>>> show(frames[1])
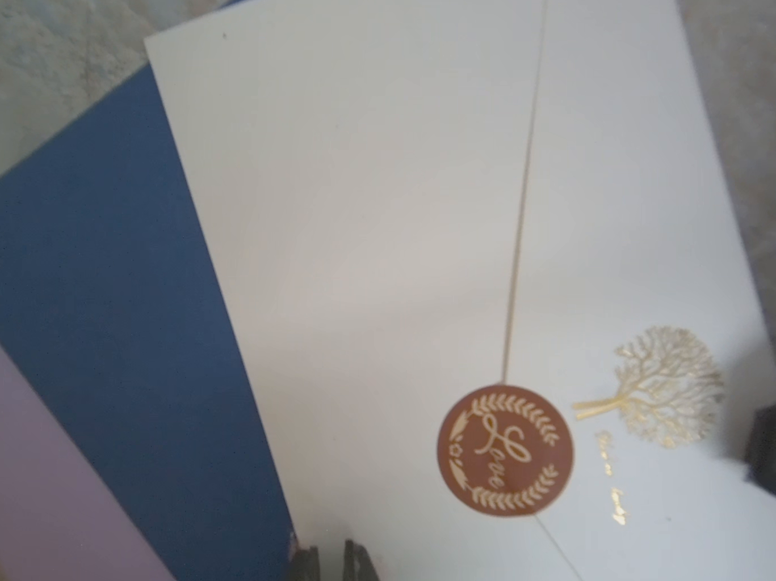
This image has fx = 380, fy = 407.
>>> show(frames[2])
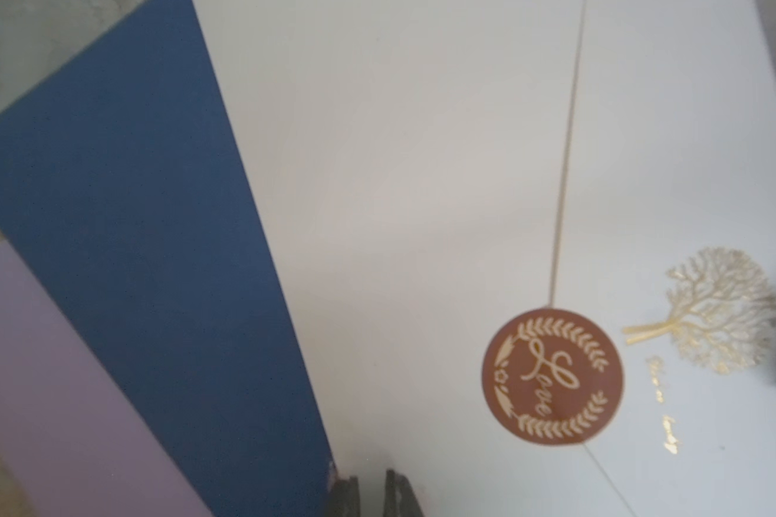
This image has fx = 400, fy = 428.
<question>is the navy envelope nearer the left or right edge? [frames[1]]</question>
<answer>left</answer>
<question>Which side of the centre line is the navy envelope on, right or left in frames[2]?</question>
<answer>left</answer>
